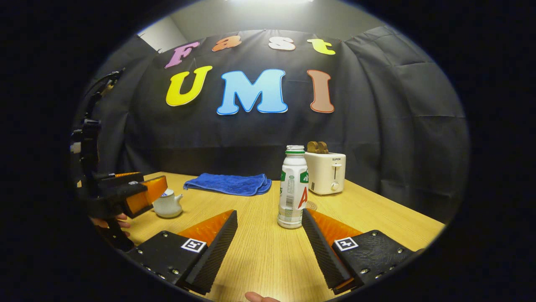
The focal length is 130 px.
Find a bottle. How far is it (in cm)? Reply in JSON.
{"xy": [293, 190], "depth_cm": 24.2}
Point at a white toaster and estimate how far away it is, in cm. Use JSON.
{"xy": [326, 165], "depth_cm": 41.4}
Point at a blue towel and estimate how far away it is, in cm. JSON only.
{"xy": [233, 185], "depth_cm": 47.3}
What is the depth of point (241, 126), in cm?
61.1
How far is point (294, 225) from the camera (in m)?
0.247
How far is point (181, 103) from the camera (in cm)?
59.7
